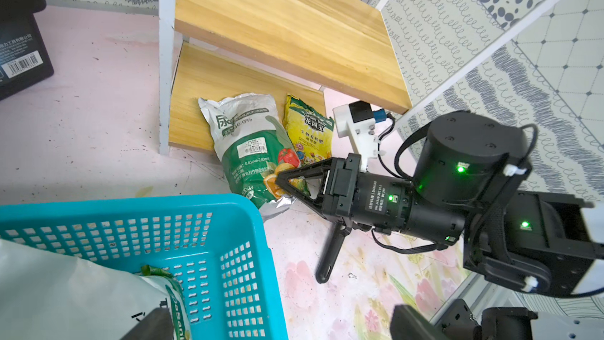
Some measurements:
If a pan meant to centre the teal basket near (x=199, y=236) went the right way but far too far, which edge of the view would the teal basket near (x=199, y=236) drift toward, right or left? right
Suppose another picture is butted against this photo's right edge. Is the white bag near (x=39, y=309) nearer that shared border than the opposite edge? no
